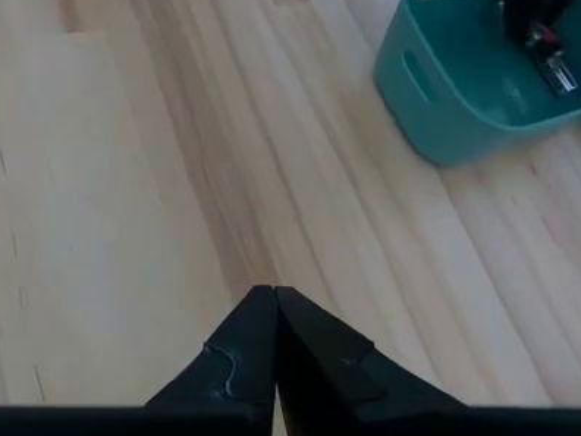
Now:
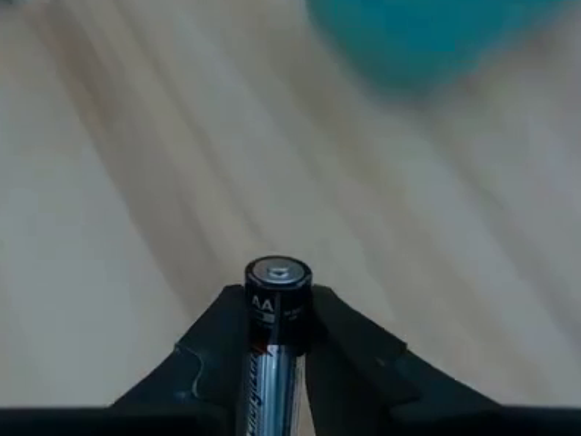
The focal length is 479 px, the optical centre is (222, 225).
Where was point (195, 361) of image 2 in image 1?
on the gripper
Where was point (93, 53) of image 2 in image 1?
[187, 47]
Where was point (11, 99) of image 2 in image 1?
[98, 58]
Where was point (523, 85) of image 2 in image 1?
[518, 181]
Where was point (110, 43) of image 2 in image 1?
[205, 44]
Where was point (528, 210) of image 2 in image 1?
[515, 272]
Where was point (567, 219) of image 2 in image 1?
[540, 286]
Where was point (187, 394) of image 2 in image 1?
on the gripper
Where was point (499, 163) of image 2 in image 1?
[498, 232]
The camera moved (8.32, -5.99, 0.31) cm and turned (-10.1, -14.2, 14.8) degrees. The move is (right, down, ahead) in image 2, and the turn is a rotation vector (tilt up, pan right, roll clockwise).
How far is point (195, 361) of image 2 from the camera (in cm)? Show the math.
In image 1: it moves with the camera, so can't triangulate
Depth ~ 6.8 cm
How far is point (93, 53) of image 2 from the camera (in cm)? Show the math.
In image 1: (187, 47)
Lens distortion: small
Corrected for the turn = (187, 47) rotated by (10.1, 14.2, -14.8) degrees = (247, -56)
Shift in x = 247 - 93 = 154 px
Pixels from centre = 247 - 222 = 25 px
Depth = (focal length * move right - pixels from centre * move ahead) / shift = (479 * 8.32 - 25 * 0.31) / 154 = (3985.28 - 7.75) / 154 = 3977.53 / 154 = 25.8 cm
